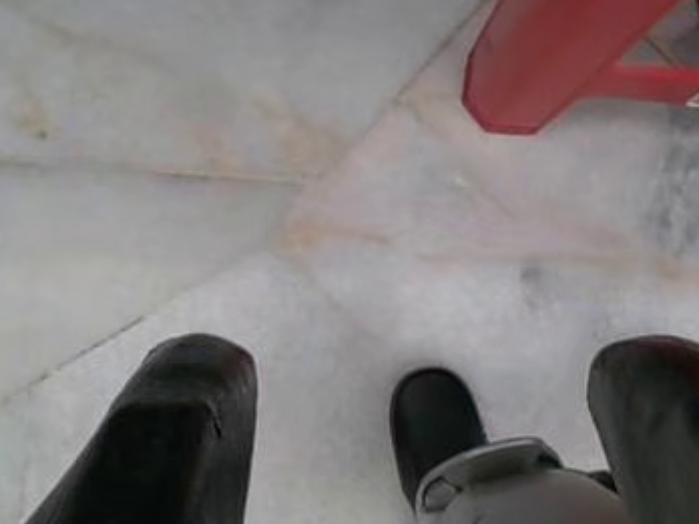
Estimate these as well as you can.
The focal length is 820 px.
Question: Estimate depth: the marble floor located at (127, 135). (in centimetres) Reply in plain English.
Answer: The marble floor located at (127, 135) appears at a camera distance of 65.9 cm.

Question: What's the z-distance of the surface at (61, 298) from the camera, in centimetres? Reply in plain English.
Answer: The image puts the surface at (61, 298) at a depth of 65.1 cm.

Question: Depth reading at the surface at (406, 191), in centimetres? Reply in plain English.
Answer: From where the picture was taken, the surface at (406, 191) is about 64.8 cm away.

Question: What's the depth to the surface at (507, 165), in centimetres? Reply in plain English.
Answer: The distance between the lens and the surface at (507, 165) is 64.6 cm.

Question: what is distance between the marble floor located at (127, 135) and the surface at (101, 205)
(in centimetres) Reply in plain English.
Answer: A straight line from the marble floor located at (127, 135) to the surface at (101, 205) would be 5.9 cm long.

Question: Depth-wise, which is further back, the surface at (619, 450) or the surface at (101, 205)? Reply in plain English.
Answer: For the surface at (619, 450) versus the surface at (101, 205), the deeper object is the surface at (101, 205).

